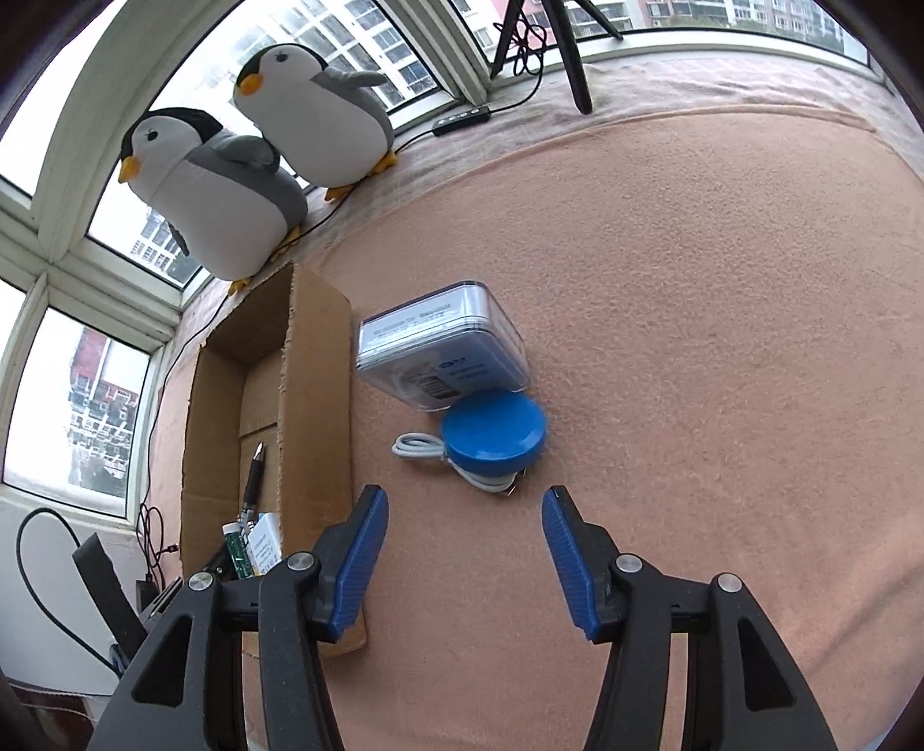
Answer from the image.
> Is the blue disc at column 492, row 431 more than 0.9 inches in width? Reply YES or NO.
YES
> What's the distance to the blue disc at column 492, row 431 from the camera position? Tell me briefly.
The camera is separated from the blue disc at column 492, row 431 by 6.5 inches.
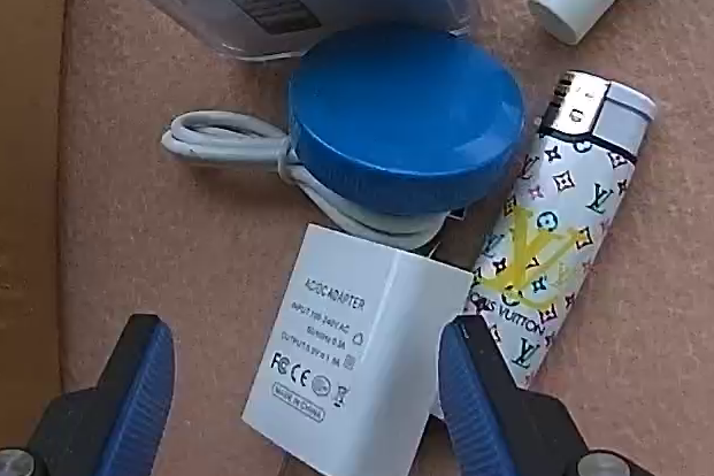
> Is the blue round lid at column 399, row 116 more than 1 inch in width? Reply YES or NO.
YES
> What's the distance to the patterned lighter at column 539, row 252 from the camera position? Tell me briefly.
The camera is separated from the patterned lighter at column 539, row 252 by 5.5 inches.
